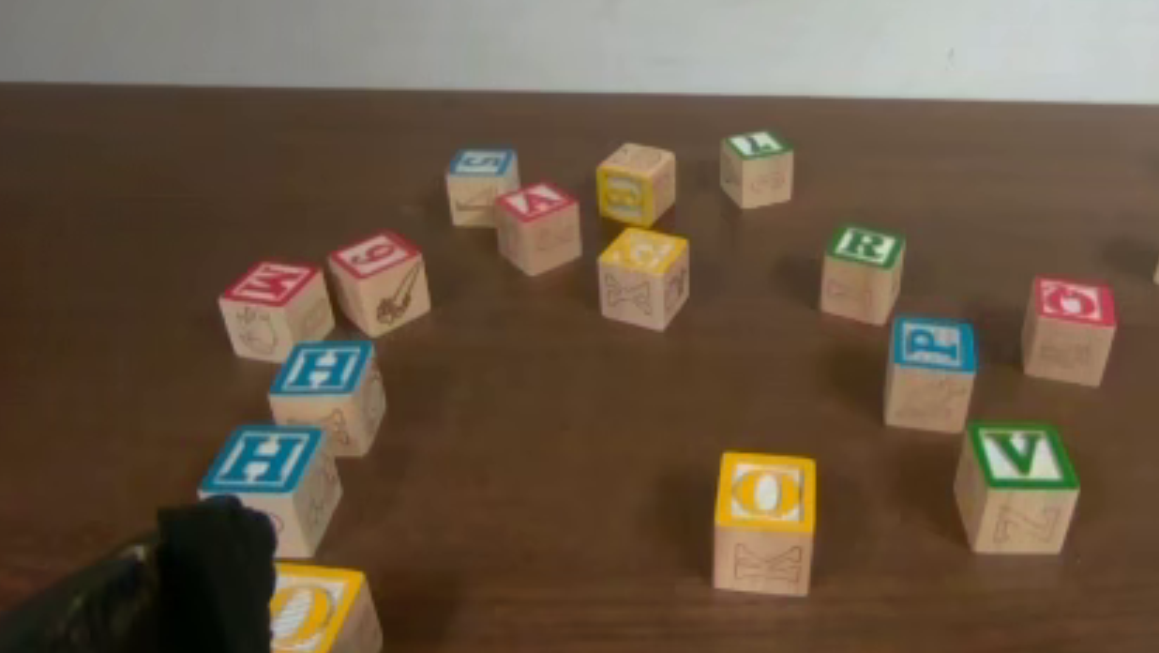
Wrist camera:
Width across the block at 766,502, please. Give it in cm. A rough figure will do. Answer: About 3 centimeters
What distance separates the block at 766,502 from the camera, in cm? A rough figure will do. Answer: About 28 centimeters
